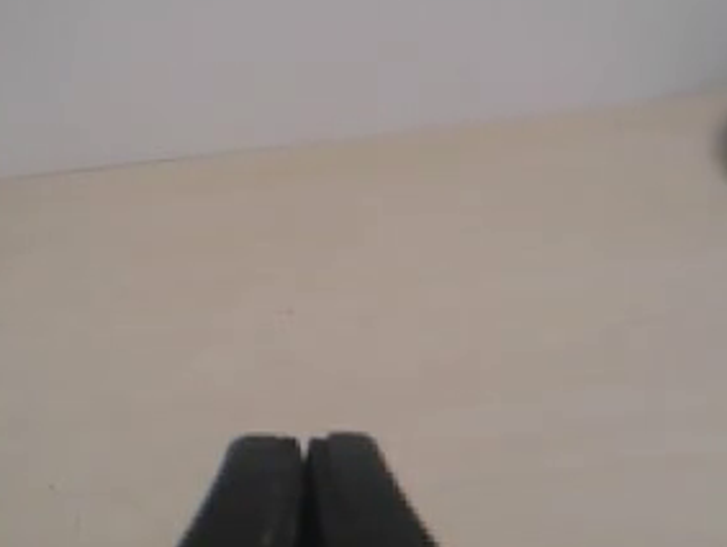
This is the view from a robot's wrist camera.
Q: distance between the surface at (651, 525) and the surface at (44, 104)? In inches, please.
14.6 inches

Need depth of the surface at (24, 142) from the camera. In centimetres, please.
64.2 centimetres

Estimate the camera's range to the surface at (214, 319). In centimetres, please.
52.7 centimetres

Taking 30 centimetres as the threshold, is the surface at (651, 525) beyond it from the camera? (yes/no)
yes

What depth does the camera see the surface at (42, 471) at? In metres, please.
0.449 metres

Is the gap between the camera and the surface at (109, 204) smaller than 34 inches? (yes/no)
yes

